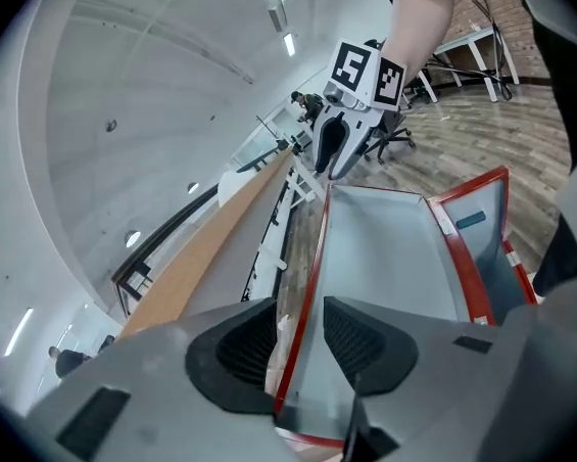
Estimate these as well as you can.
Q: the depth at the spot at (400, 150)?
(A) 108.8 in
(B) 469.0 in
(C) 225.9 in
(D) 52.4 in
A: D
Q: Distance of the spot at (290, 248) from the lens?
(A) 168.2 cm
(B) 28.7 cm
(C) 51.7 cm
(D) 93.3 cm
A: A
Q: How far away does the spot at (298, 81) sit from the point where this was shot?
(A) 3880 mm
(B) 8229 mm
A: A
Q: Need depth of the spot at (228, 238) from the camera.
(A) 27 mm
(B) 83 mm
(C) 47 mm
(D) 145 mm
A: D
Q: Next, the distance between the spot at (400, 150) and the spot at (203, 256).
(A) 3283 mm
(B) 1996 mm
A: B
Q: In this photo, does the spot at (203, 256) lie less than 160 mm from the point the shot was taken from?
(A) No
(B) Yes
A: B
